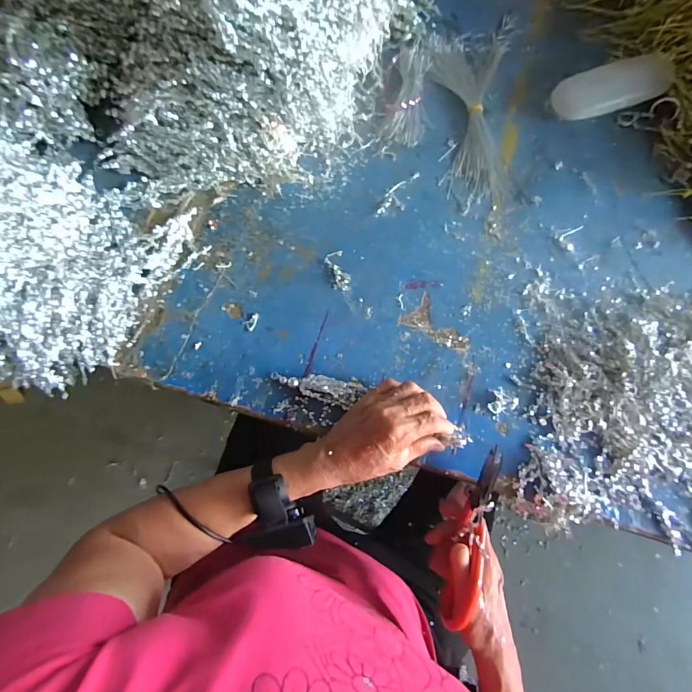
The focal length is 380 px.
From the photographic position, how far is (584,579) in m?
1.002

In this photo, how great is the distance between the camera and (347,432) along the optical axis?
14.98 inches

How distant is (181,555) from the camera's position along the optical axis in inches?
14.54

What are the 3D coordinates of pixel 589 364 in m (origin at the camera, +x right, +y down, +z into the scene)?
(0.269, 0.021, 0.423)

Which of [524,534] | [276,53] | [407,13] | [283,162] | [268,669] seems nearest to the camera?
[268,669]

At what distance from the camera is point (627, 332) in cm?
42.8

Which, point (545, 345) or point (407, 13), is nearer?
point (545, 345)

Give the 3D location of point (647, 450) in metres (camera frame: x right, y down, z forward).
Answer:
(0.317, 0.110, 0.402)

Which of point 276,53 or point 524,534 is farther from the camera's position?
point 524,534

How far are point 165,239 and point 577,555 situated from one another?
1.200 metres

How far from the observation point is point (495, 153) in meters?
0.507

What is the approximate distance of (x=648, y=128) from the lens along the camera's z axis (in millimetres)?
514

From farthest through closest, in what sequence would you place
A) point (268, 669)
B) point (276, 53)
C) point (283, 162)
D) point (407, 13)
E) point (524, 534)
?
point (524, 534)
point (407, 13)
point (283, 162)
point (276, 53)
point (268, 669)

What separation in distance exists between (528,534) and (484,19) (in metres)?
1.129

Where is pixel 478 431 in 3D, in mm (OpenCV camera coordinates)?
(144, 93, 418)

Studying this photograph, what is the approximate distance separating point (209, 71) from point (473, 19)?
0.420m

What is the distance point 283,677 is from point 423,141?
56.6 centimetres

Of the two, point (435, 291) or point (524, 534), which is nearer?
point (435, 291)

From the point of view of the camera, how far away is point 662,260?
47.4 cm

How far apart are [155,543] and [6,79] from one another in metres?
0.558

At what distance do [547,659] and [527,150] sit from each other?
1.167 m

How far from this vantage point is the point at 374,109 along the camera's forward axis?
0.528 metres

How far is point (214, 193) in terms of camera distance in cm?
49.0
